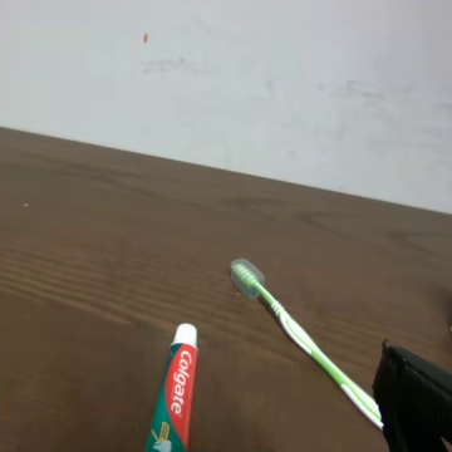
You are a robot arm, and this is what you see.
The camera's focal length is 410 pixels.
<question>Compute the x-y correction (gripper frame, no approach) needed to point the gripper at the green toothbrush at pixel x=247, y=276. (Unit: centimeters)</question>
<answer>6.6 centimeters to the right / 12.9 centimeters down</answer>
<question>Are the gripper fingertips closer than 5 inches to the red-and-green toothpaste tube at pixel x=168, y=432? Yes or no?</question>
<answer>no</answer>
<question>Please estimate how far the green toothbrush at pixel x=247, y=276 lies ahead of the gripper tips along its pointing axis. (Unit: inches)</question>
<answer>9.4 inches</answer>
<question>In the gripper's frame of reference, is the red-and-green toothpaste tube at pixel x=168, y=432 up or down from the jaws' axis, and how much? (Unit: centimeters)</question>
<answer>13.9 centimeters down</answer>
